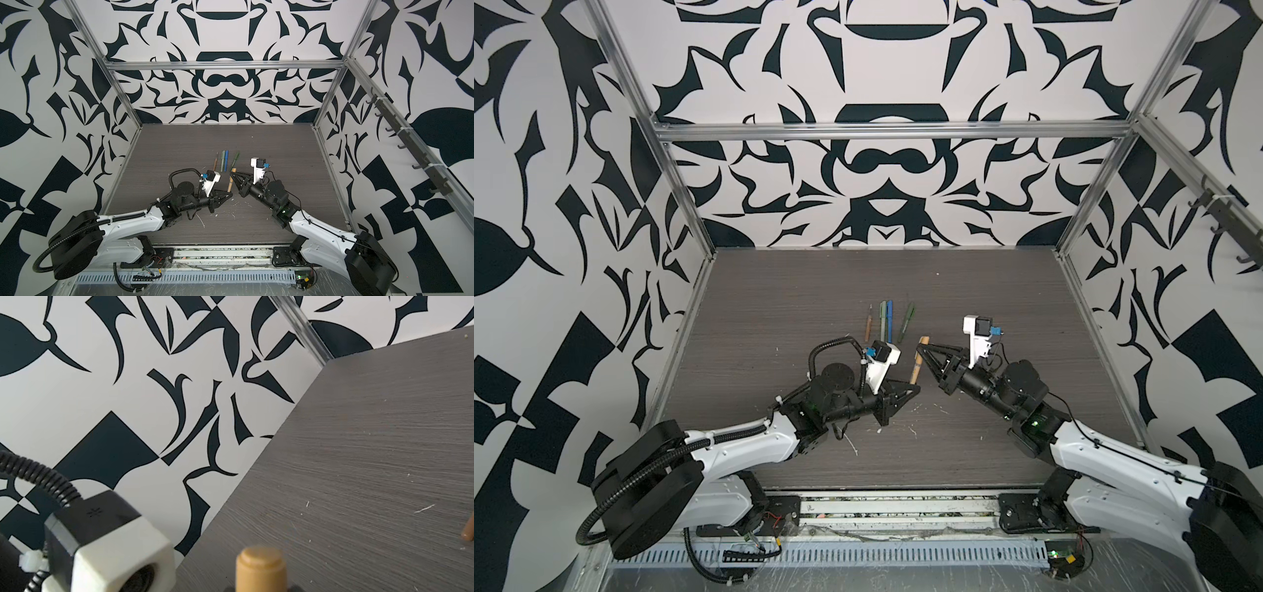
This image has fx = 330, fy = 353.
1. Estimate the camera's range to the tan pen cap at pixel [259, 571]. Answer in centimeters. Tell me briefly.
Roughly 8.0 centimeters from the viewpoint.
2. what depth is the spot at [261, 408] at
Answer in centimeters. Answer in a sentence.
I'd estimate 83.7 centimeters.
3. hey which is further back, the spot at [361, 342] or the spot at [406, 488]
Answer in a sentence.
That would be the spot at [361, 342].
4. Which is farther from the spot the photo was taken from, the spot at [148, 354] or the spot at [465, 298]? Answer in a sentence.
That's the spot at [148, 354].
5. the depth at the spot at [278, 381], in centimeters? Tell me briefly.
About 85.0 centimeters from the camera.
